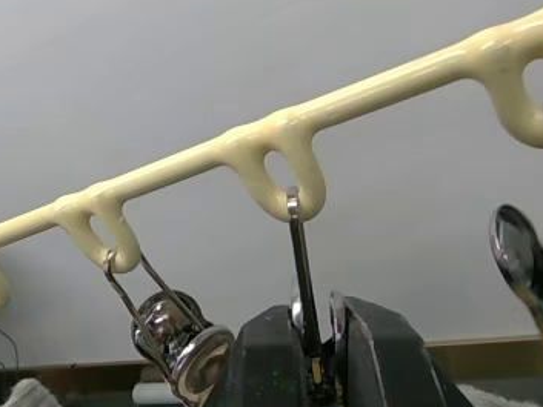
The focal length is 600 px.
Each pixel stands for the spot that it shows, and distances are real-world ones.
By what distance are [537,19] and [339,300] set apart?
0.183 feet

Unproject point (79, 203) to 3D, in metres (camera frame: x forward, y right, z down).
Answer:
(0.134, -0.043, 0.000)

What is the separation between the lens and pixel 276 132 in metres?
0.115

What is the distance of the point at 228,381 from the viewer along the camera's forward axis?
0.074 metres

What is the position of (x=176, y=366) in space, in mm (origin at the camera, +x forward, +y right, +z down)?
(116, -19, 32)

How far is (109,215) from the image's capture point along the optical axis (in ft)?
0.437

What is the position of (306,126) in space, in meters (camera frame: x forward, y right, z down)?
(0.115, 0.007, -0.014)

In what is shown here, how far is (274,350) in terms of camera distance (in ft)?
0.257

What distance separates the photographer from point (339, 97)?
0.114 metres

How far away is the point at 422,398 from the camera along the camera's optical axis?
0.070 meters

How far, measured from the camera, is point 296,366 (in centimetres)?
7.5

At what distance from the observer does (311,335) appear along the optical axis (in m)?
0.098

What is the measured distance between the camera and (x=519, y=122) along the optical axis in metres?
0.107
